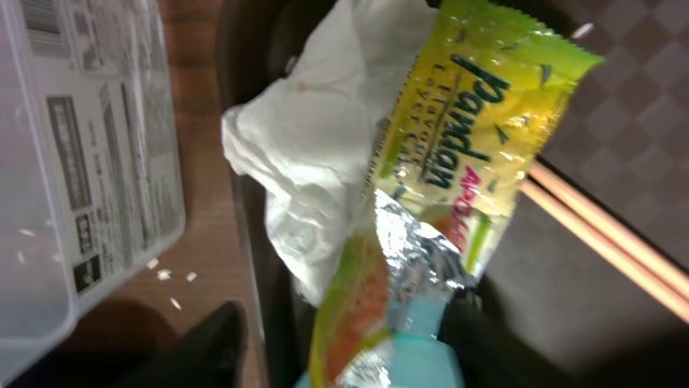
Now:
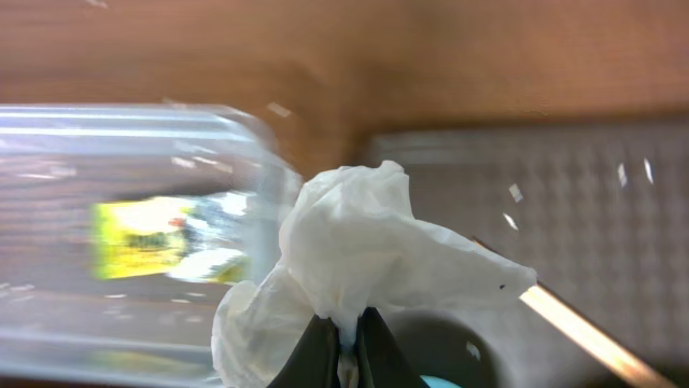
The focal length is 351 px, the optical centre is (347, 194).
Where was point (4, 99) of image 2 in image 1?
out of view
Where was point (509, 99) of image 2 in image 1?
out of view
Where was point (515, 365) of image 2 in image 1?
[533, 315]
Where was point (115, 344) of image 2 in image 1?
out of view
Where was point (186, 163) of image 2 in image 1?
out of view
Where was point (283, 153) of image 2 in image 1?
out of view
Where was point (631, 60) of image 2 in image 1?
out of view
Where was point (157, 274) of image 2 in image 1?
out of view
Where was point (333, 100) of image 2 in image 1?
out of view
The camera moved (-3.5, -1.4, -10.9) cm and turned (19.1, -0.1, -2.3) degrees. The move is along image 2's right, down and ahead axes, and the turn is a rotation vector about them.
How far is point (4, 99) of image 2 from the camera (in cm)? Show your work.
In image 1: out of view, so can't triangulate
Estimated depth ≈ 30.0 cm
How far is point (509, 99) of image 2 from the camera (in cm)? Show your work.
In image 1: out of view, so can't triangulate
Estimated depth ≈ 24.9 cm
